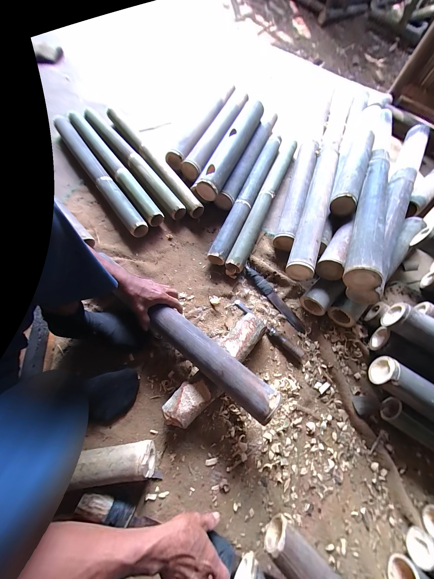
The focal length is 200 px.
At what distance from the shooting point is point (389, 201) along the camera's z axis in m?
0.650

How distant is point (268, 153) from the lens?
0.804 metres

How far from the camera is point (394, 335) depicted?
1.698 feet

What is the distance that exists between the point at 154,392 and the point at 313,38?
2299 millimetres

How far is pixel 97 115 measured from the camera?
2.800 ft

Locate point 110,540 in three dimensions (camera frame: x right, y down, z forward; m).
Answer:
(-0.165, 0.389, 0.317)

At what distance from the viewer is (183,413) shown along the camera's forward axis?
46.8 cm

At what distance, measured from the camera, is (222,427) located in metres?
0.515

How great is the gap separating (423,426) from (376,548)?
0.914 ft

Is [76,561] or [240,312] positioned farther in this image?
[240,312]

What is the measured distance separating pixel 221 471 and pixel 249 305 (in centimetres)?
41.7

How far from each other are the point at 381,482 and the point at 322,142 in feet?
3.529

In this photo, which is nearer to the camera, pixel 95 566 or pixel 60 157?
pixel 95 566

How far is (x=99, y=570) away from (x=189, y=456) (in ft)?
0.734

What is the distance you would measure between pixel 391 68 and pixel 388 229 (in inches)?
70.33

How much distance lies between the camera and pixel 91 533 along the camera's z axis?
317 mm

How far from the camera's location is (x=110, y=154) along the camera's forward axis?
0.758m

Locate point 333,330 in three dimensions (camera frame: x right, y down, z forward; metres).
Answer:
(0.351, 0.123, 0.614)

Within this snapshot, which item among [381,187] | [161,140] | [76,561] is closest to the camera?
[76,561]

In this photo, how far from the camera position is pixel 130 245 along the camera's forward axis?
0.680 metres

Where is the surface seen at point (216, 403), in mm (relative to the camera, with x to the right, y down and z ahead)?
(-2, 299, 534)

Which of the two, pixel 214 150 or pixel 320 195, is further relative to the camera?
pixel 214 150

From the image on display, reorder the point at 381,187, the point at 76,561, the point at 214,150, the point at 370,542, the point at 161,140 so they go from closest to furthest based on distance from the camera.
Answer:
the point at 76,561, the point at 370,542, the point at 381,187, the point at 214,150, the point at 161,140
